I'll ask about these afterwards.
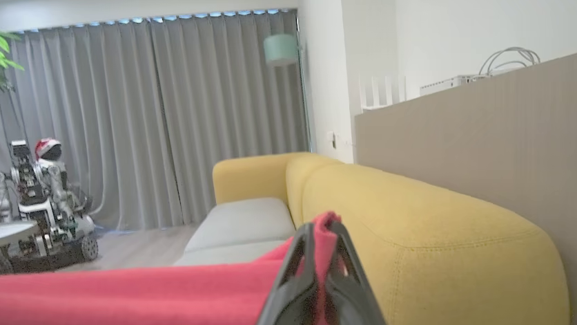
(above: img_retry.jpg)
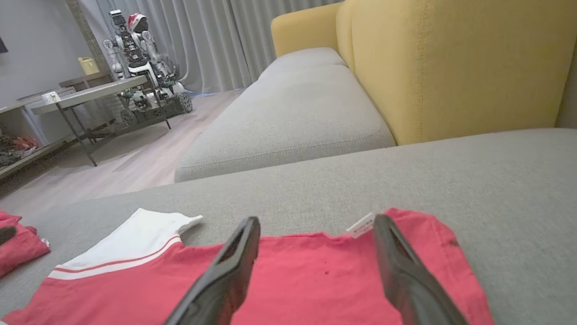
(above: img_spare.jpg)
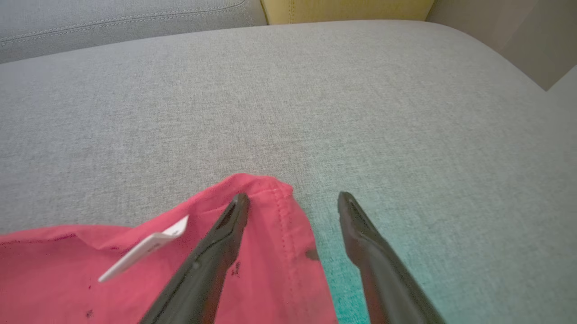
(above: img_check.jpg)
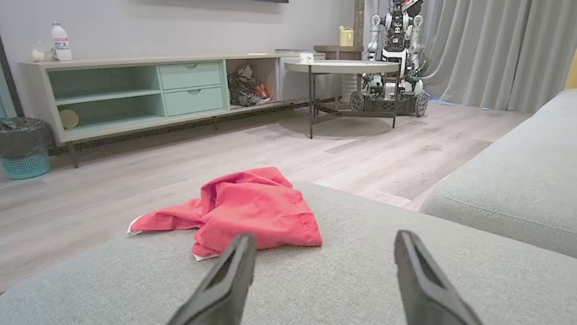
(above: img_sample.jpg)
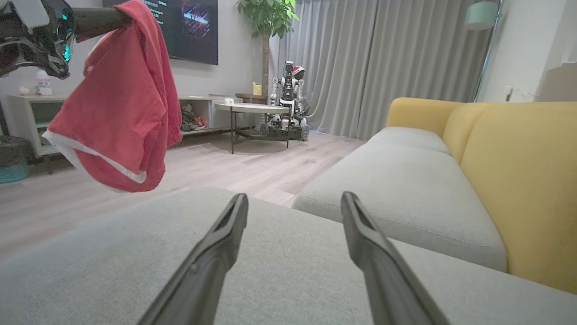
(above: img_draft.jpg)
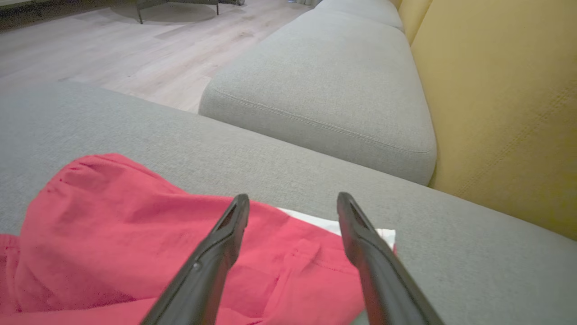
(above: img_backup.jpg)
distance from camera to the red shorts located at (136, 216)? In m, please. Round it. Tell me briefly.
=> Roughly 0.2 m from the viewpoint.
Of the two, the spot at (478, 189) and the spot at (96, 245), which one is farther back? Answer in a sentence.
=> The spot at (478, 189) is the farther one.
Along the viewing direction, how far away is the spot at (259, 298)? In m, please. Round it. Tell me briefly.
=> 0.2 m.
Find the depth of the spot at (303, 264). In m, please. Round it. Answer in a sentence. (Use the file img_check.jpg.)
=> It's about 0.1 m away.
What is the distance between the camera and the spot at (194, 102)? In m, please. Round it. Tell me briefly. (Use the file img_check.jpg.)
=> Roughly 0.2 m from the viewpoint.
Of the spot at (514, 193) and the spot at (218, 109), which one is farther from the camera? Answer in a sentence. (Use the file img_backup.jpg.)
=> The spot at (218, 109), it's more distant.
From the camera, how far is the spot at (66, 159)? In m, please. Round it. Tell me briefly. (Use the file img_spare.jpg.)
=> About 2.4 m.
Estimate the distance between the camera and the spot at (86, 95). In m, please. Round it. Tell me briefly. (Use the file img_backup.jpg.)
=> 0.4 m from the camera.
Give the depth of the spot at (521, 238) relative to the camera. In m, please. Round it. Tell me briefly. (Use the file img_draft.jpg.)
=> Maybe 0.5 m.
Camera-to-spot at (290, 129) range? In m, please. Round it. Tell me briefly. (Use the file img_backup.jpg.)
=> Depth: 0.5 m.
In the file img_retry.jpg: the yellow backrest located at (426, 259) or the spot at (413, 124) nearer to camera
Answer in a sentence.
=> It looks like the yellow backrest located at (426, 259) is nearer.
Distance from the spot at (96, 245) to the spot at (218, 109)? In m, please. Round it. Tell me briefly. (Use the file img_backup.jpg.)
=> Straight line: 0.4 m.
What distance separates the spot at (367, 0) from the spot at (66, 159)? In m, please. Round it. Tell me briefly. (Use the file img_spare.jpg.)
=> Close to 2.6 m.
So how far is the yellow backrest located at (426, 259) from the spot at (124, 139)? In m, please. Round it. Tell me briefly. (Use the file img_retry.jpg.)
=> Around 3.4 m, point to point.
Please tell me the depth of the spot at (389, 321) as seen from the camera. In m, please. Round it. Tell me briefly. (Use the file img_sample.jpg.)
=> Somewhere near 0.3 m.
